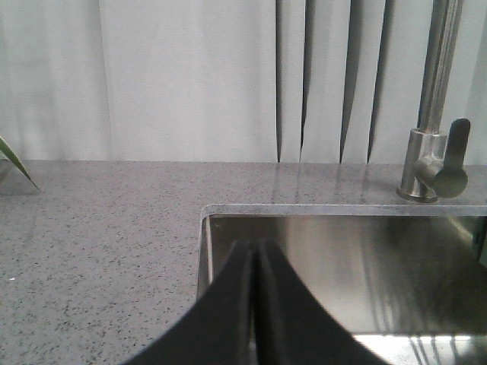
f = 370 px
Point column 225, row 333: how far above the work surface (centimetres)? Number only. 15.3
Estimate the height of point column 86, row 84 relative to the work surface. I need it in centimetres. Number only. 12.3
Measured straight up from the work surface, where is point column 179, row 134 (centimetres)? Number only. 4.6
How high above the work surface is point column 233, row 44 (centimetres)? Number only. 18.9
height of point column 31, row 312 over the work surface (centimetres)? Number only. 0.0
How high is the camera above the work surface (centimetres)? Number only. 20.0
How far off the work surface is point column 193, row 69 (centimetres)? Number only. 15.0
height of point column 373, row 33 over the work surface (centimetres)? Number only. 21.0
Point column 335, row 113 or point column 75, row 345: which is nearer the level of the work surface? point column 75, row 345
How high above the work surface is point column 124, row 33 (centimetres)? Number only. 20.1
